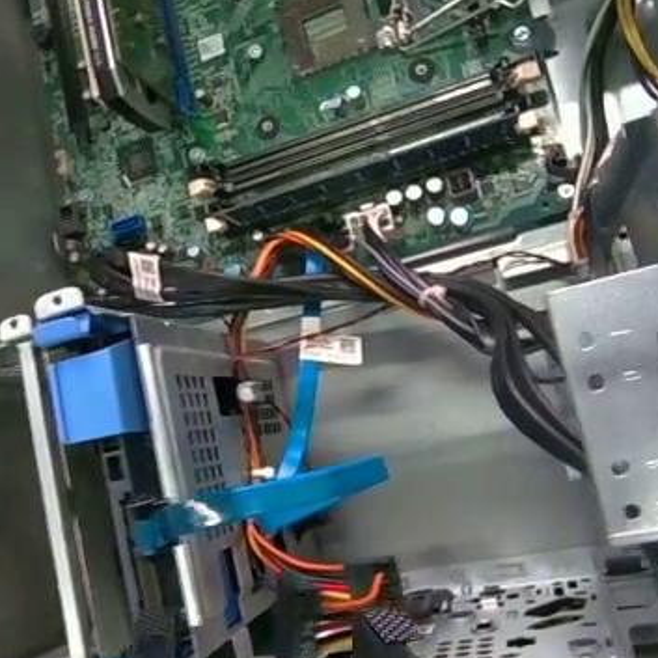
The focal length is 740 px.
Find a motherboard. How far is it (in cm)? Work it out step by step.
Location: (267, 66)
Edges: (50, 95), (542, 55)
Span in pixels = √((542 - 50)² + (95 - 55)²) = 494 px
Physical span ≈ 25.2 cm
Distance from the camera = focal length × physical span / span in pixels = 740 × 25.2 / 494 = 37.7 cm
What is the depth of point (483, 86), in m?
0.316
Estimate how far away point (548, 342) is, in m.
0.238
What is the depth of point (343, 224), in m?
0.334
